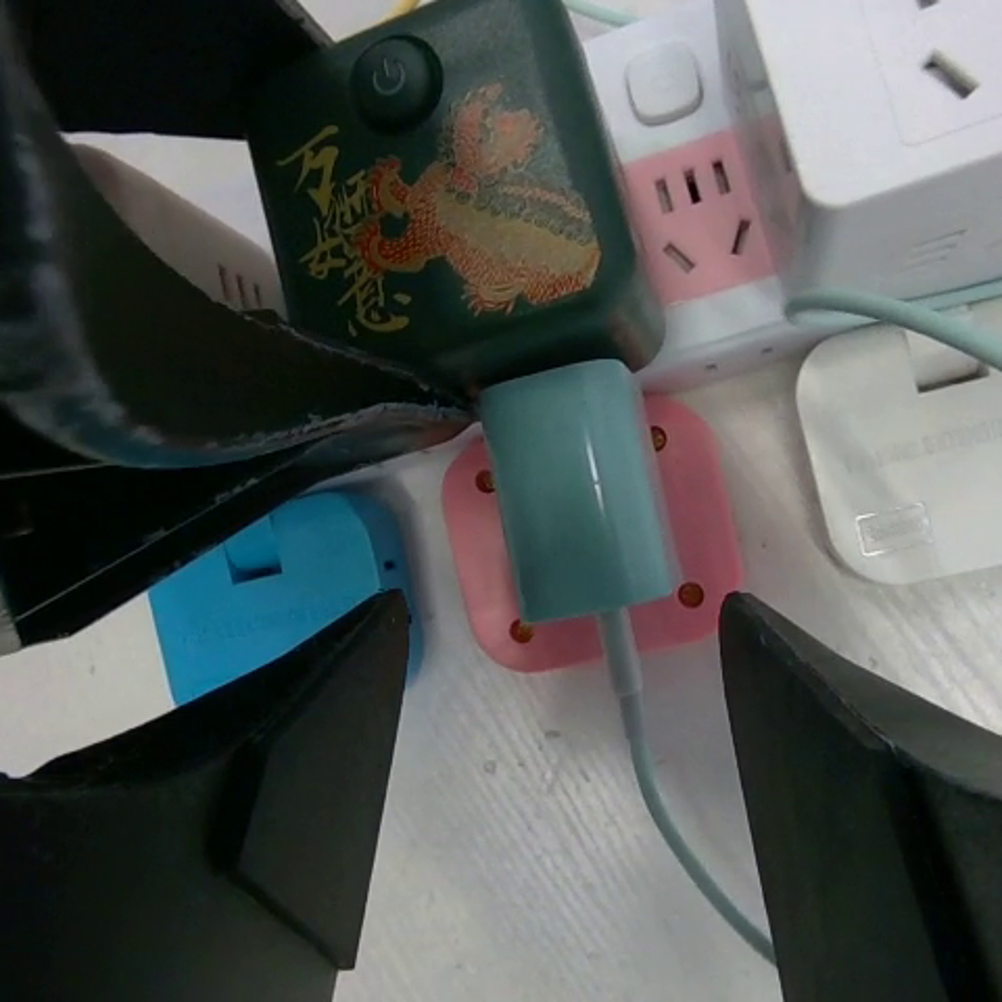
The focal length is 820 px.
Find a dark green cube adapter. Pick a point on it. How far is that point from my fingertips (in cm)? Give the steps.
Where the fingertips would meet: pixel (562, 613), depth ~ 14.9 cm
Dark green cube adapter: pixel (435, 155), depth ~ 12.3 cm
Forward = object depth - fingertip depth = 12.3 - 14.9 = -2.6 cm
Right of the fingertips ~ -1.9 cm
Down from the fingertips ~ -7.2 cm
Total distance = sqrt(forward**2 + right**2 + down**2) = sqrt((-2.6)**2 + (-1.9)**2 + (-7.2)**2) = 7.9 cm
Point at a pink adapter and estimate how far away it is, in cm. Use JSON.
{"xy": [685, 616], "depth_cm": 18.4}
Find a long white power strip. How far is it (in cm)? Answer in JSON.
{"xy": [658, 63], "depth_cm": 16.9}
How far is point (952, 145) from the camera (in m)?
0.108
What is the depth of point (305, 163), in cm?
12.7
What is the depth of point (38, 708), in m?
0.240
